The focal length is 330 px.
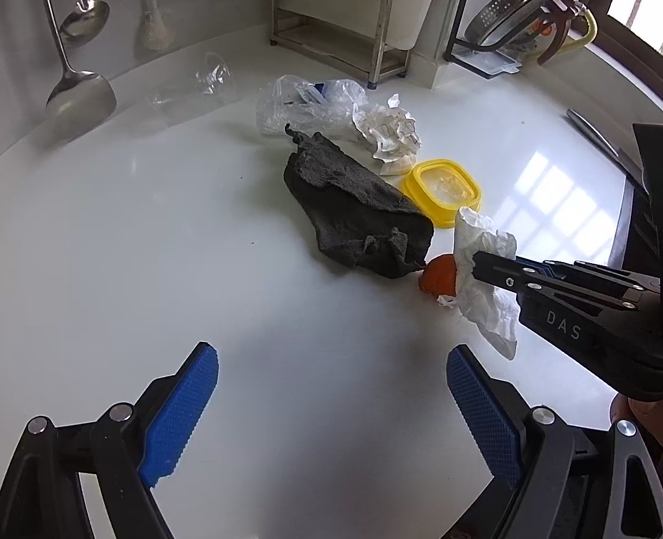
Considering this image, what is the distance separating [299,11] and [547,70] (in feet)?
1.651

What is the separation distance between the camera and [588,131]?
0.412 metres

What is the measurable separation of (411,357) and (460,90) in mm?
413

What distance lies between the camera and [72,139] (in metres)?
0.307

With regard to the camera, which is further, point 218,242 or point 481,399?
point 218,242

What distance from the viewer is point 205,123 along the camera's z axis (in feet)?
1.072

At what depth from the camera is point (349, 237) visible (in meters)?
0.246

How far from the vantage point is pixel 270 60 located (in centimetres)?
41.5

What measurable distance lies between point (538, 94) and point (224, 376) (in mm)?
679

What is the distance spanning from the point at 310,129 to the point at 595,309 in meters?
0.284

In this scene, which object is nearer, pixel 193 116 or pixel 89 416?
pixel 89 416

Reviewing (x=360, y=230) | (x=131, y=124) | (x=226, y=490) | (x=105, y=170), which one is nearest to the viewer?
(x=226, y=490)

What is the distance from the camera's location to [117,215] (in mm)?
255

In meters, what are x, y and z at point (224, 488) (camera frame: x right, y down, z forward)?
(-0.066, 0.137, 0.162)

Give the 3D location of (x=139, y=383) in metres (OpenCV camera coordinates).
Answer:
(-0.132, 0.080, 0.188)

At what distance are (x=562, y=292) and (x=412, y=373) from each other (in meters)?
0.117

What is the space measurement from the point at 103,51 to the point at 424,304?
48.6 centimetres

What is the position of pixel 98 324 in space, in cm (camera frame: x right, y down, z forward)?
(-18.0, 4.4, 20.3)

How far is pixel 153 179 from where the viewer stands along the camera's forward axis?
0.279 metres

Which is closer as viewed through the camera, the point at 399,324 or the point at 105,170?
the point at 399,324

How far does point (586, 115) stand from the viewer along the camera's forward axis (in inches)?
17.92

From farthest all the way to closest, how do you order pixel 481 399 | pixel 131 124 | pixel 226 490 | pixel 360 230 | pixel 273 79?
pixel 273 79 → pixel 131 124 → pixel 360 230 → pixel 226 490 → pixel 481 399

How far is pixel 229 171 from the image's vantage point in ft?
0.947
